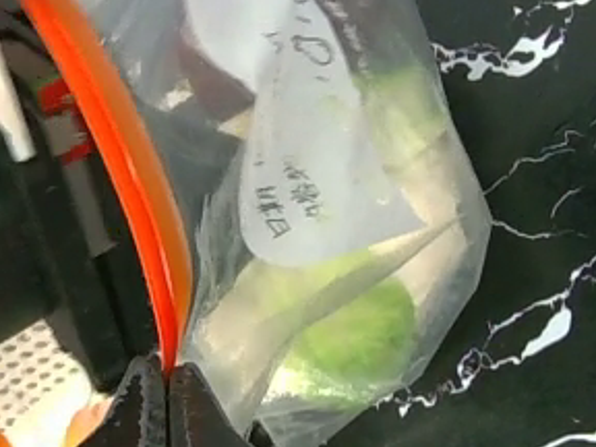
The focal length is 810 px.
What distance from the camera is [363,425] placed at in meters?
0.381

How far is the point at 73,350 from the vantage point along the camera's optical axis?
20.9cm

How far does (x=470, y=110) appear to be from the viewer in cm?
39.3

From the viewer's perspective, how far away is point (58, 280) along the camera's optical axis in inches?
7.40

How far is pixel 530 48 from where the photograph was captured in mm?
388

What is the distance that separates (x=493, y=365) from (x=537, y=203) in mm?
73

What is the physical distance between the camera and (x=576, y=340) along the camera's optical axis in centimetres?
35.1

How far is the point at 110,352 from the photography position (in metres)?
0.205

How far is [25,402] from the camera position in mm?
436

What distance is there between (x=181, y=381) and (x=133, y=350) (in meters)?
0.088

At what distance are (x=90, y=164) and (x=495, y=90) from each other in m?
0.255

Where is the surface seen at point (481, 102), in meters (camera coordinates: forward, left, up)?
(0.393, -0.082, 0.055)

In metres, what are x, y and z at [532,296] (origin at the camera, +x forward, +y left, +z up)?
(0.362, -0.099, -0.032)

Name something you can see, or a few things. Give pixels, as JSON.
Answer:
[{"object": "bag", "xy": [325, 156]}]
